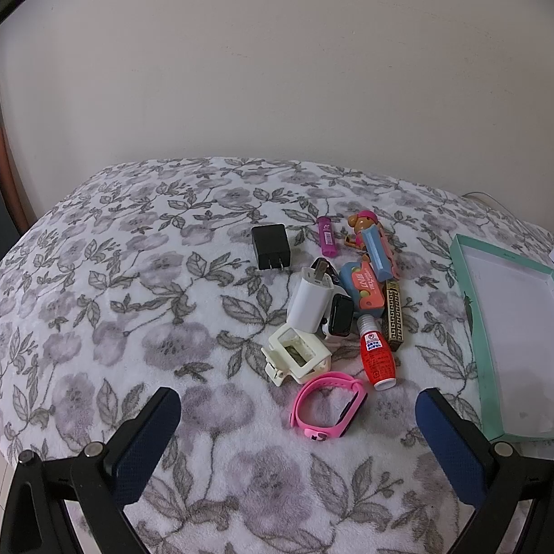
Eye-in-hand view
What would you say the width of the white charger at (311, 299) is (millimetres)? -> 28 millimetres
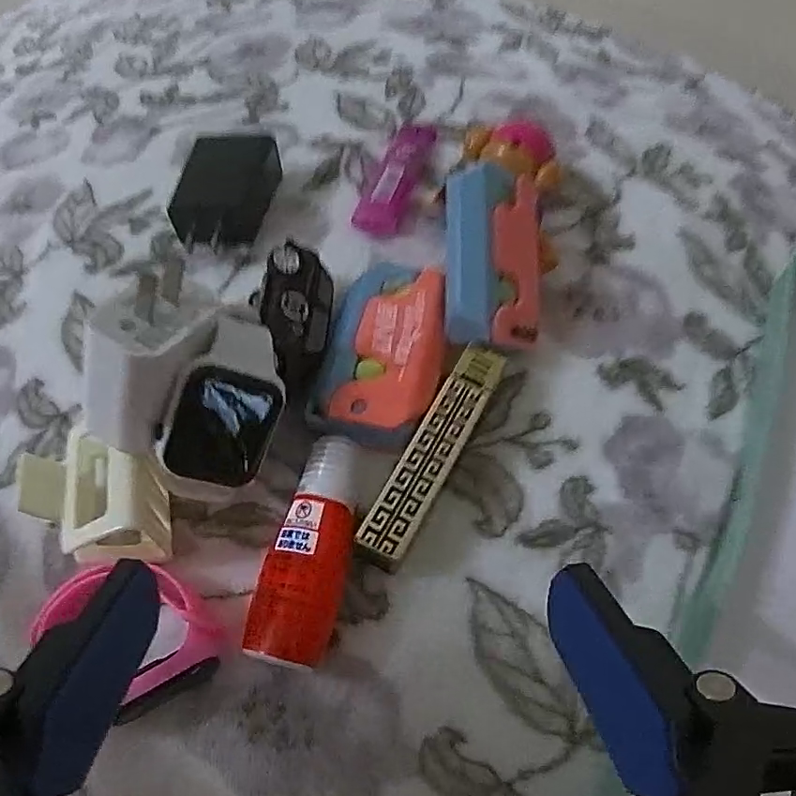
What would you say the width of the red bottle is (millimetres)? -> 23 millimetres
